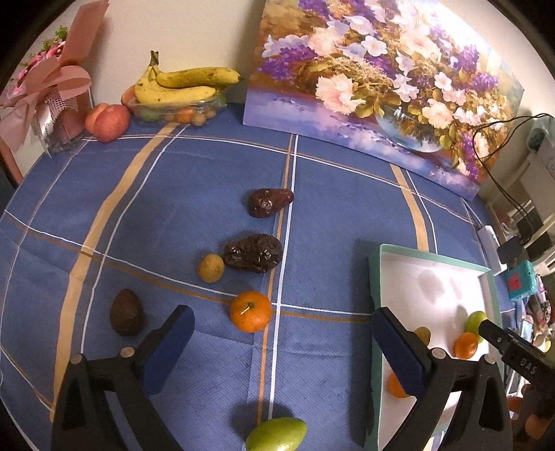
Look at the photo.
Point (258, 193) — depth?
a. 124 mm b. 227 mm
b
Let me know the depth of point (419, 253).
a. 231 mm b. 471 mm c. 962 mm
a
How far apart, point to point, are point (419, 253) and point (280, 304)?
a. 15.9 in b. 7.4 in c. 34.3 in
b
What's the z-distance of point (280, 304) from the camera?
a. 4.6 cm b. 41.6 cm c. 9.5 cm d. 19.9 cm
d
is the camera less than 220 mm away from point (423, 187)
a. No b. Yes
a
